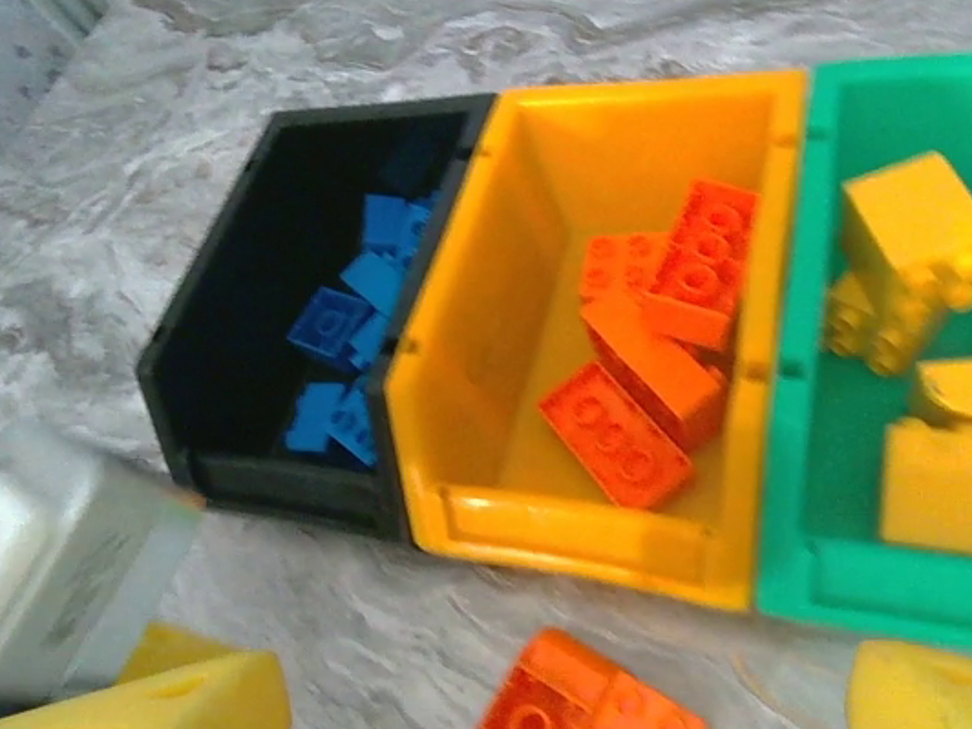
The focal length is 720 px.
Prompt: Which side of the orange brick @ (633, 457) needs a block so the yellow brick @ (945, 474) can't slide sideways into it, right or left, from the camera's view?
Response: Right

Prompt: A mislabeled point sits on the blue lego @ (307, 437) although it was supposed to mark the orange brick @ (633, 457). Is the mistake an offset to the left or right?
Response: Left

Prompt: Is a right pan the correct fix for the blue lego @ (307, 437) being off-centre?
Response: No

